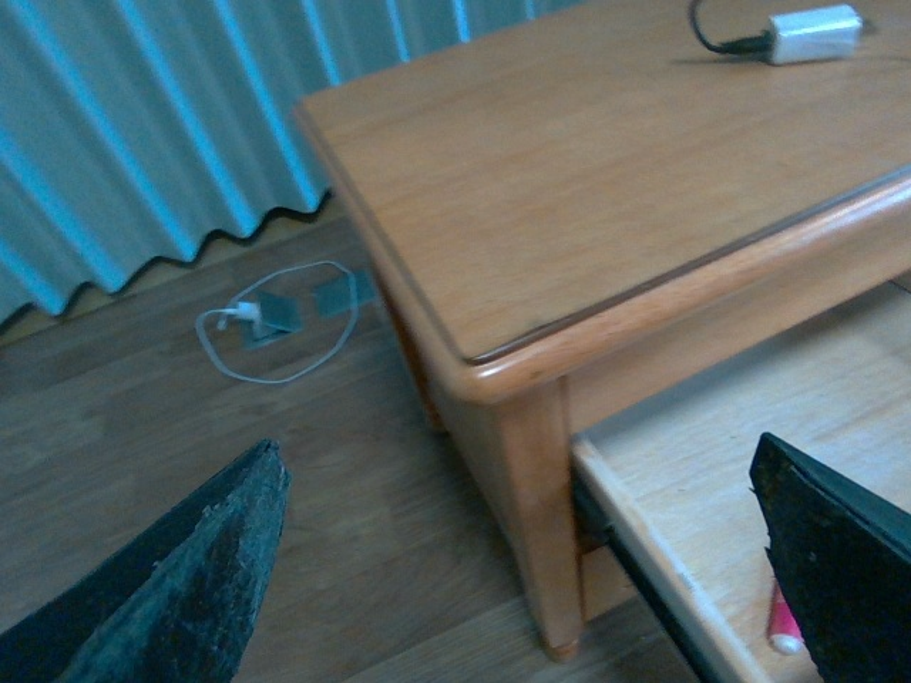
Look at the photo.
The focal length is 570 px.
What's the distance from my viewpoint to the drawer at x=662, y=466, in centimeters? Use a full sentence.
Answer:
The estimated depth of the drawer from the camera is 40.7 cm.
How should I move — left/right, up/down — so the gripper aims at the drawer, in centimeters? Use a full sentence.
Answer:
To line the gripper up with the drawer, it should move 13.9 cm to the right and 20.9 cm down.
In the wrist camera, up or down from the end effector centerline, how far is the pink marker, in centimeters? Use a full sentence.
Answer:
According to the wrist camera, the pink marker sits relative to the claw's center line at 22.8 cm down.
